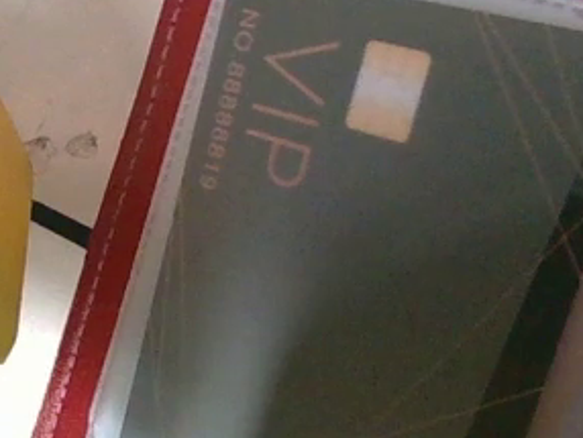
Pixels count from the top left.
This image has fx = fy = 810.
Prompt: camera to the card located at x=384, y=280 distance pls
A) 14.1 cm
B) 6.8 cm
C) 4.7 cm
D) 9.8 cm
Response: D) 9.8 cm

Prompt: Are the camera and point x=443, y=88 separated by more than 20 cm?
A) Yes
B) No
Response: B) No

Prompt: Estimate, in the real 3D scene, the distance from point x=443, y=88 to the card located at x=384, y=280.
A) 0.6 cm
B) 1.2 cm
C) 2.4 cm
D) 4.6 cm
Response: C) 2.4 cm

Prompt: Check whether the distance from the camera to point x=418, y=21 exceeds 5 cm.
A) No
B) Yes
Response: B) Yes

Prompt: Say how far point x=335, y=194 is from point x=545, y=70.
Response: 2.8 cm

